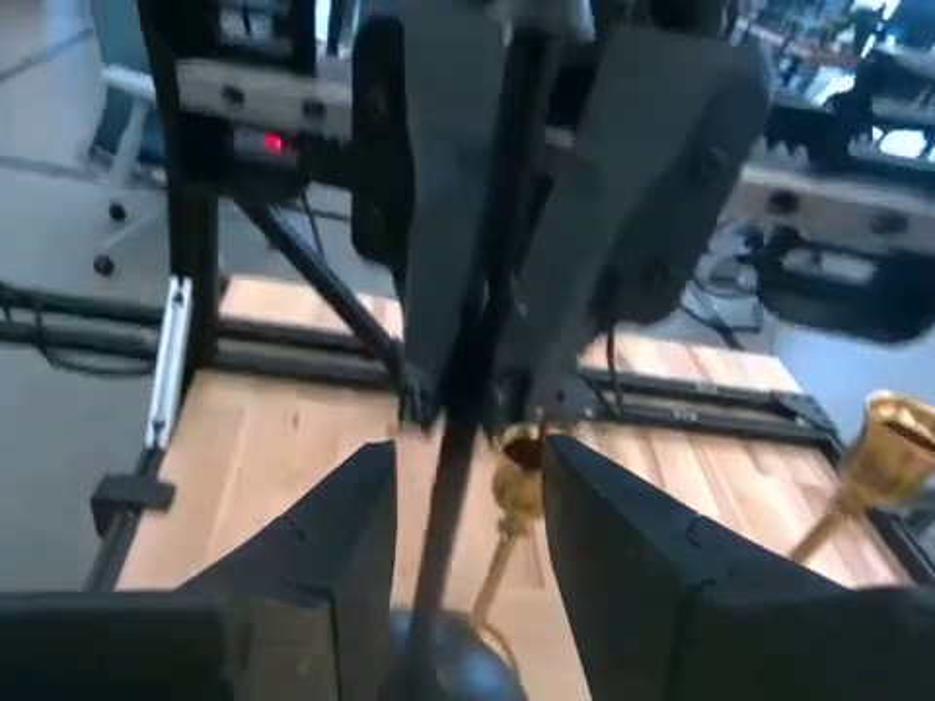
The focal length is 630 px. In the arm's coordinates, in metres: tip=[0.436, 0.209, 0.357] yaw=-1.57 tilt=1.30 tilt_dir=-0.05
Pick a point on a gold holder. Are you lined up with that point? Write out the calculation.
Gold holder: pixel (912, 446)
Spot straight below the gripper: (476, 462)
Gap right in the image ≈ 0.153 m
Gap up in the image ≈ 0.064 m
Image right, in the arm's axes = (cos(yaw), sin(yaw)) = (cos(-1.57), sin(-1.57)) = (0.001, -1.000)
Image up, in the arm's axes = (-sin(yaw), cos(yaw)) = (1.000, 0.001)
Move = gap right × image right + gap up × image up = 0.153 × (0.001, -1.000) + 0.064 × (1.000, 0.001) = (0.064, -0.153) m
Goal = tip + move = (0.436, 0.209) + (0.064, -0.153) = (0.500, 0.056) m
Distance to move = √(0.064² + (-0.153)²) = 0.166 m
Lined up (within 0.02 m)? 0.166 ≥ 0.02, so no
